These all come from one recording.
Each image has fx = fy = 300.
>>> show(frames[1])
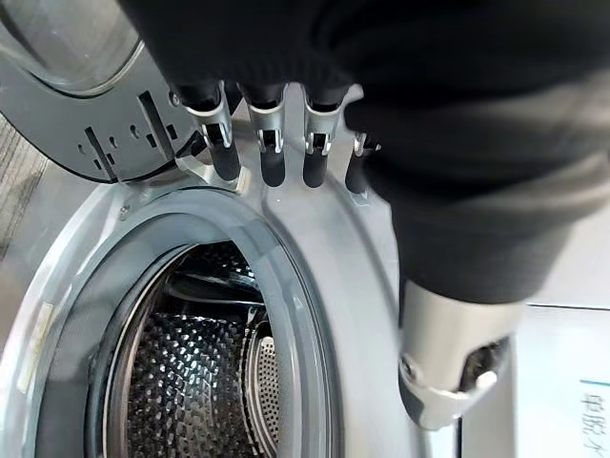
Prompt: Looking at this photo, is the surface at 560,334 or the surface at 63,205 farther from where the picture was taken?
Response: surface at 63,205

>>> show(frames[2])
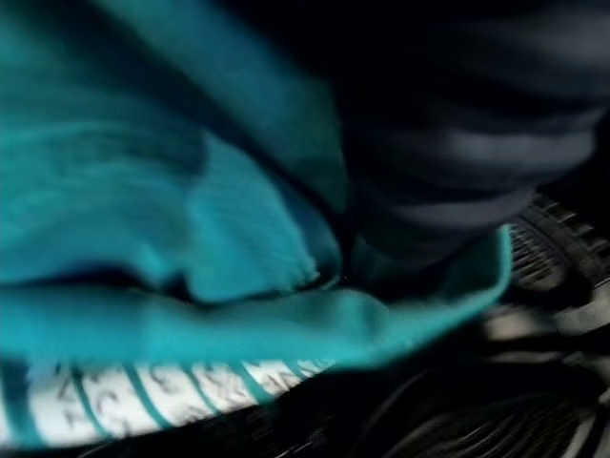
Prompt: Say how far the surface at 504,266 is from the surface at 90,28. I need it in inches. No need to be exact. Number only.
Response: 5

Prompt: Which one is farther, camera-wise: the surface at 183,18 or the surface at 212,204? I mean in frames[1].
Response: surface at 212,204

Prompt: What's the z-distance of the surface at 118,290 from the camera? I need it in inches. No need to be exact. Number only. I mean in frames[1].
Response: 14

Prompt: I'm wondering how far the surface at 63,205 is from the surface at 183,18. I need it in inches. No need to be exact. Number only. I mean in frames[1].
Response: 19

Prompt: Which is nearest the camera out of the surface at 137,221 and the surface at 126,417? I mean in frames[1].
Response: surface at 137,221

